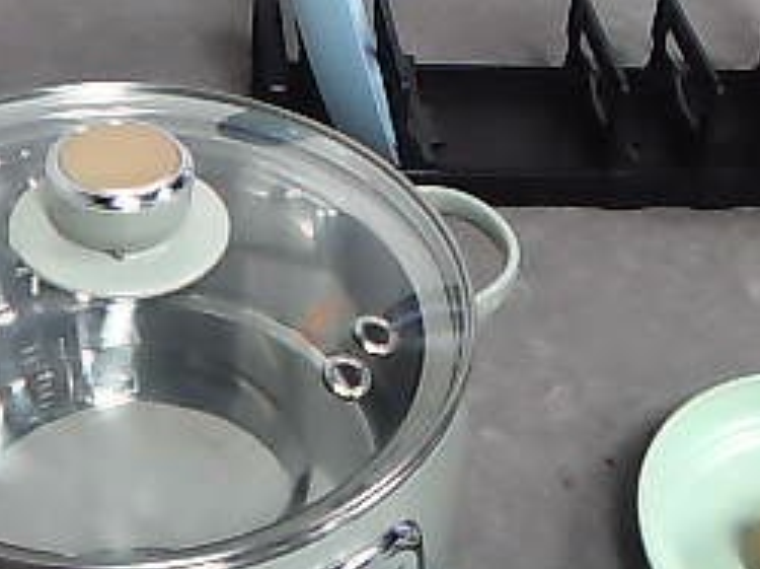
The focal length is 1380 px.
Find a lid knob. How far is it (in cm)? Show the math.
Location: (120, 181)
Edge pixels: (44, 188), (193, 188)
Size in the image = 193 - 44 = 149 px
Physical size ≈ 4.7 cm
Distance = focal length · physical size / size in the image = 1380 · 4.7 / 149 = 43.5 cm
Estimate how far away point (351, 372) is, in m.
0.458
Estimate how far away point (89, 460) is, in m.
0.567
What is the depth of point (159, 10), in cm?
88.4
